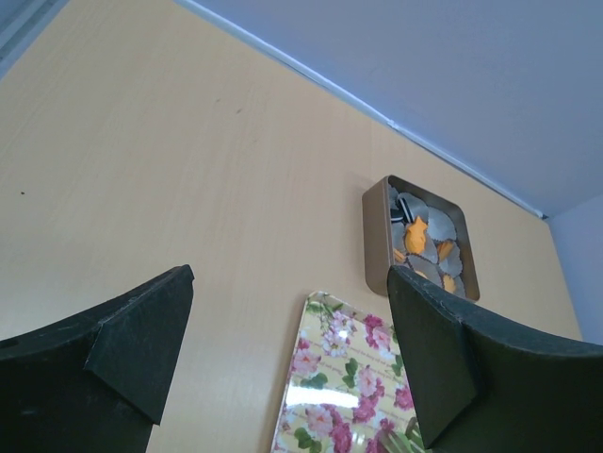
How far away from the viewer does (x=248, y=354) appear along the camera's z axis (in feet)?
1.329

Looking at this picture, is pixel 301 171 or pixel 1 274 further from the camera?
pixel 301 171

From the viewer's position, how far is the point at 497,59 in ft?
2.099

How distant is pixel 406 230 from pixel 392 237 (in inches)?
3.07

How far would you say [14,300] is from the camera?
317mm

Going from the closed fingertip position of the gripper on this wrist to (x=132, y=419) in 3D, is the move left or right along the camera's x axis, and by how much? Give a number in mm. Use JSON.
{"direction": "left", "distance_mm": 41}

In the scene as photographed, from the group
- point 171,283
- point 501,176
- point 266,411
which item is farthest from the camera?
point 501,176

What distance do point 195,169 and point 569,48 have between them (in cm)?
63.7

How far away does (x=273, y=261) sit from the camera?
0.472 meters

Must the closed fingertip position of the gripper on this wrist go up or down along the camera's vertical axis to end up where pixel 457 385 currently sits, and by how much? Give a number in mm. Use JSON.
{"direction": "down", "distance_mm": 20}

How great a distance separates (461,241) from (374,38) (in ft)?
1.258

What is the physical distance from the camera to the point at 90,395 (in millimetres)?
80

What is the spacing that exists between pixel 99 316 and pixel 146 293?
1.8cm

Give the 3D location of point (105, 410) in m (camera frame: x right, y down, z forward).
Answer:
(-0.047, 0.042, 0.085)

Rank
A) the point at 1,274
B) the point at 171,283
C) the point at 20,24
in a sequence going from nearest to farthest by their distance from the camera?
1. the point at 171,283
2. the point at 1,274
3. the point at 20,24

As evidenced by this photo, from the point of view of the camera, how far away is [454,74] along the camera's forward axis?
2.217ft

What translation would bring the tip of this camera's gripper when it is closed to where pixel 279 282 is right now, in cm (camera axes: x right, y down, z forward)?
(-2.5, 4.7, 31.3)

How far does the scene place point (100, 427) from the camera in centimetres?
8.4

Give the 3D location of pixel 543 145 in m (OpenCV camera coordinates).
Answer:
(0.519, -0.186, 0.792)

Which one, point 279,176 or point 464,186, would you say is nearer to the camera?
point 279,176

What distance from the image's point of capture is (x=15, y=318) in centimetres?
31.2

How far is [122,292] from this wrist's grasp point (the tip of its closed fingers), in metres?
0.281

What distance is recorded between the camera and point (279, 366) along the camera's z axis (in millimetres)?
417

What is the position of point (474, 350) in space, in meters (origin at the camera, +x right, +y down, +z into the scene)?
(0.036, 0.025, 0.077)

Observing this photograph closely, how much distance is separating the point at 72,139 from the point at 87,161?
3.1 cm

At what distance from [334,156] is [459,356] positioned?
0.560 metres
